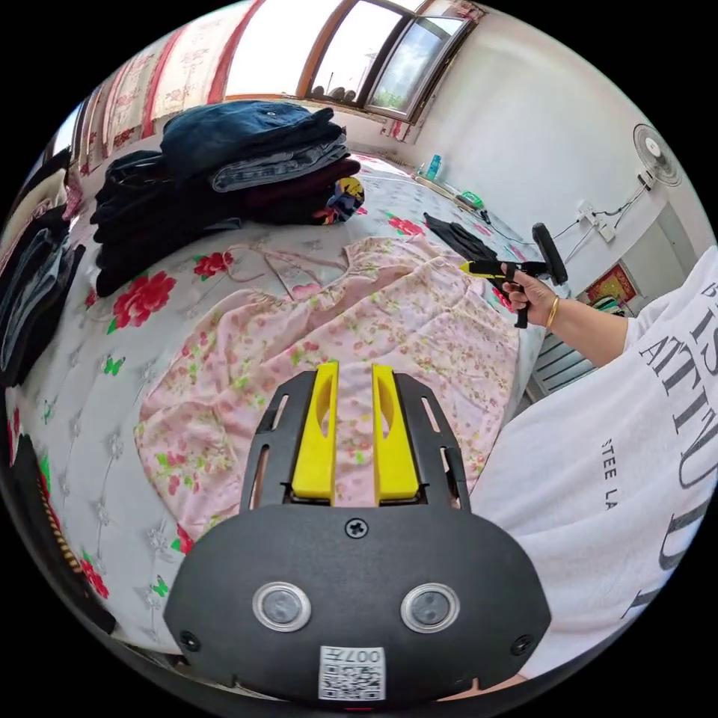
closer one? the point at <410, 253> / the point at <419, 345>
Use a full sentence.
When the point at <410, 253> and the point at <419, 345> are compared by distance to the camera, the closer is the point at <419, 345>.
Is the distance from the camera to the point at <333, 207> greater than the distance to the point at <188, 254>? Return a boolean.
True
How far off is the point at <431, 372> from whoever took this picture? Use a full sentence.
The point at <431, 372> appears at a camera distance of 330 millimetres.
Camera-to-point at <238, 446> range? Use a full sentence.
The z-distance from the camera to the point at <238, 446> is 193 millimetres.
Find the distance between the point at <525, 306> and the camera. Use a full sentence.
The photo places the point at <525, 306> at a depth of 322 millimetres.
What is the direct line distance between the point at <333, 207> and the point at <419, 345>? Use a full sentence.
The straight-line distance between the point at <333, 207> and the point at <419, 345> is 395 millimetres.
